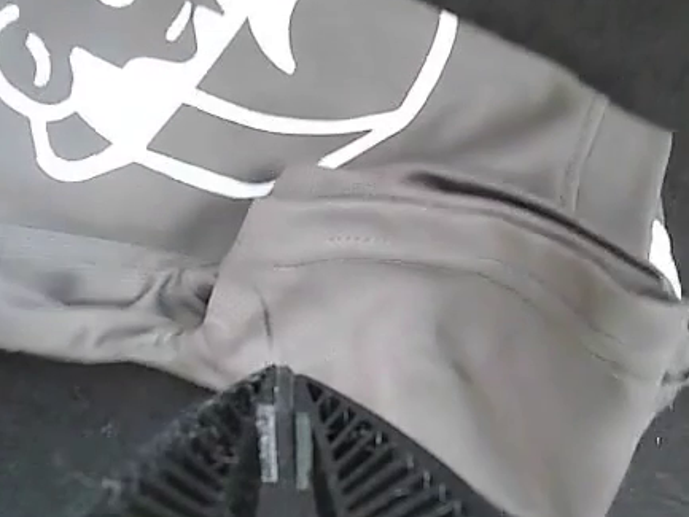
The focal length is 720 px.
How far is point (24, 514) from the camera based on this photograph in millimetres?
248

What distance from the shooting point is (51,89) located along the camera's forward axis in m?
0.207

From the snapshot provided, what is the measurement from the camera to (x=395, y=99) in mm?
216

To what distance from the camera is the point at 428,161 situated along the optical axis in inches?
8.36

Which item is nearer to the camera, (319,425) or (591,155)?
(319,425)

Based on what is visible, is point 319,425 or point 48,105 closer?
point 319,425

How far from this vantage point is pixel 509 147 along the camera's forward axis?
0.217 metres

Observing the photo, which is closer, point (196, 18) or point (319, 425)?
point (319, 425)

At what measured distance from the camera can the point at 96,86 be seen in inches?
8.21

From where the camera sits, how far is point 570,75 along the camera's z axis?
0.220 metres

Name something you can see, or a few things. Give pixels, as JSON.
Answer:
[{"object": "grey shirt", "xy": [452, 315]}]

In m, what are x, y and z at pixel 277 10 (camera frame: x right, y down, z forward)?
(-0.019, -0.072, 0.211)

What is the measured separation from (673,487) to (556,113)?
0.479ft

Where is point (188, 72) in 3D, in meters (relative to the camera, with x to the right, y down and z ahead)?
(-0.045, -0.054, 0.211)

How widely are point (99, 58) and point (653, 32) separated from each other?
0.168 m

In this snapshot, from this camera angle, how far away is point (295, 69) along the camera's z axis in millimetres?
213

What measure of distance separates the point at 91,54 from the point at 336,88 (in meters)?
0.071

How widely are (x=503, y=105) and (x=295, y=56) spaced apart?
63mm
